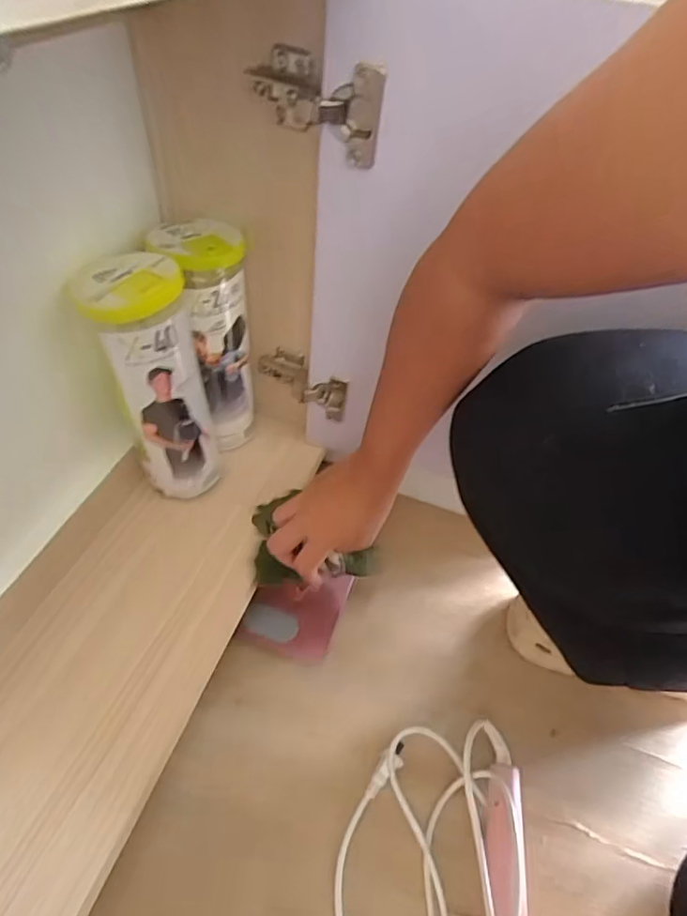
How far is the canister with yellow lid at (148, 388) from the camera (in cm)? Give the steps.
Edge pixels: (111, 255), (214, 485)
True size ≈ 22.9 cm
Apparent size = √((214 − 111)² + (485 − 255)²) = 252 px
Focal length ≈ 530 px
Depth = focal length × true size / apparent size = 530 × 22.9 / 252 = 48.2 cm
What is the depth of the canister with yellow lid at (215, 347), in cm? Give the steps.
Edge pixels: (163, 226), (244, 442)
True size ≈ 23.0 cm
Apparent size = √((244 − 163)² + (442 − 226)²) = 231 px
Depth = focal length × true size / apparent size = 530 × 23.0 / 231 = 52.8 cm
